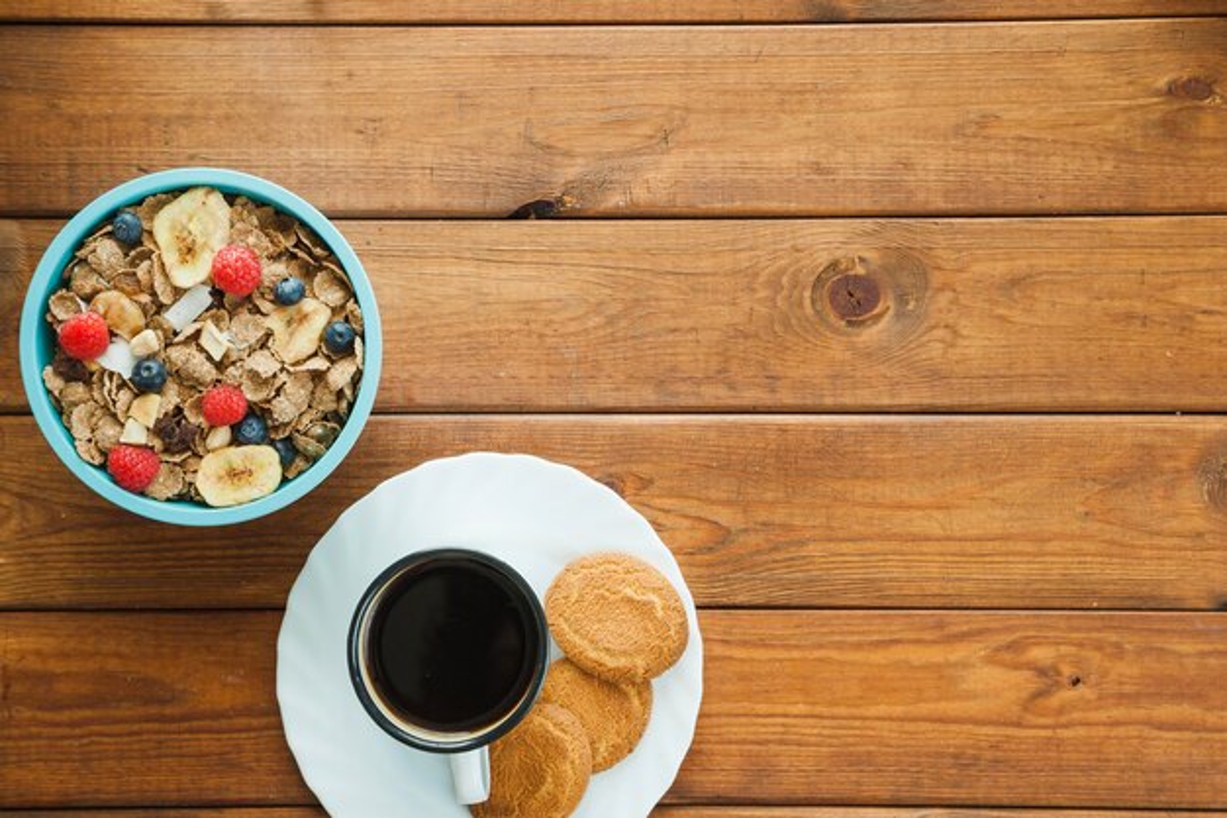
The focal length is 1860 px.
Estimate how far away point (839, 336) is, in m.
0.854
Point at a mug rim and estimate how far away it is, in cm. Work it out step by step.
Position in the image: (371, 697)
Edges: (385, 569), (502, 734)
Span in the image = sqrt((502 - 385)^2 + (734 - 569)^2) = 202 px
Real span: about 8.0 cm
Distance from the camera = focal length * real span / span in the image = 1860 * 8.0 / 202 = 73.7 cm
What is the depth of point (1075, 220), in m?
0.857
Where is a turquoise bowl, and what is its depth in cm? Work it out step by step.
Position in the image: (44, 344)
Edges: (36, 269), (365, 422)
Span in the image = sqrt((365 - 36)^2 + (422 - 269)^2) = 363 px
Real span: about 14.9 cm
Distance from the camera = focal length * real span / span in the image = 1860 * 14.9 / 363 = 76.3 cm
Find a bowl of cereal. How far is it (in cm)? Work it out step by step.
Position in the image: (200, 346)
Edges: (32, 279), (369, 412)
Span in the image = sqrt((369 - 32)^2 + (412 - 279)^2) = 362 px
Real span: about 14.9 cm
Distance from the camera = focal length * real span / span in the image = 1860 * 14.9 / 362 = 76.6 cm
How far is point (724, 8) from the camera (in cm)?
85.7
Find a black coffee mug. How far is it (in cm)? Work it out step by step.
Position in the image: (449, 656)
Edges: (438, 550), (467, 803)
Span in the image = sqrt((467 - 438)^2 + (803 - 550)^2) = 255 px
Real span: about 10.4 cm
Distance from the camera = focal length * real span / span in the image = 1860 * 10.4 / 255 = 75.9 cm
